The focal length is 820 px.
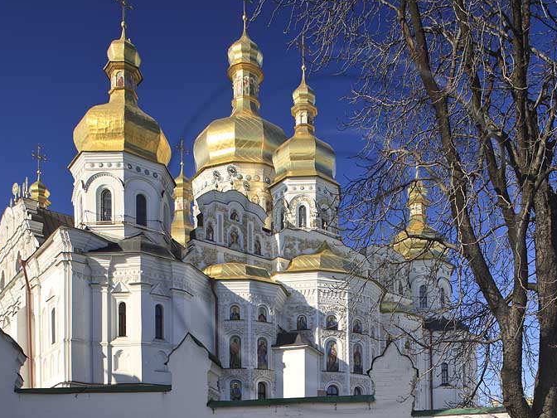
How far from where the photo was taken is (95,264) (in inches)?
1371

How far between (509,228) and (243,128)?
44.6 meters

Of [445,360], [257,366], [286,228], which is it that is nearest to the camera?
[445,360]

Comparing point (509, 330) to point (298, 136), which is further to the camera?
point (298, 136)

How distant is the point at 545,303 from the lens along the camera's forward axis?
1009cm

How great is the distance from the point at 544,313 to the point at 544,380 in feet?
2.93

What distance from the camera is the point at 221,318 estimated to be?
3959 centimetres

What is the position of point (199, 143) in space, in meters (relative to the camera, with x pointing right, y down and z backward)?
(-5.19, -4.28, -54.73)

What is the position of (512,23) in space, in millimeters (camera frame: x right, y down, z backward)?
(2893, -2293, -10037)

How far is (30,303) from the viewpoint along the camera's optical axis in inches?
1462

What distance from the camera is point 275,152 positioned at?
5295 centimetres

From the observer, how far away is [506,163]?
34.1ft

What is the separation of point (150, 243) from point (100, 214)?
153 inches

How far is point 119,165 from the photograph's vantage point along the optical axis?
38.6 meters

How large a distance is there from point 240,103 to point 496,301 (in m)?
46.4

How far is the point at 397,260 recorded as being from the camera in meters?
11.5

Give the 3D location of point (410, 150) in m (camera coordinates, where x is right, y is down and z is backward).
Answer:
(1.64, -0.72, -10.10)

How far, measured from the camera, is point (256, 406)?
1446cm

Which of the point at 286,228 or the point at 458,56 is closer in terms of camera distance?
the point at 458,56

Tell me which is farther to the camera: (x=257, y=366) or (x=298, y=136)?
(x=298, y=136)

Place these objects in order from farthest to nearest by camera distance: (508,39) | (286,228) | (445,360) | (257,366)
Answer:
(286,228)
(257,366)
(445,360)
(508,39)

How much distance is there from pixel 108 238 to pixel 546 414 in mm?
29496

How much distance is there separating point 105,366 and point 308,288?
12346 mm
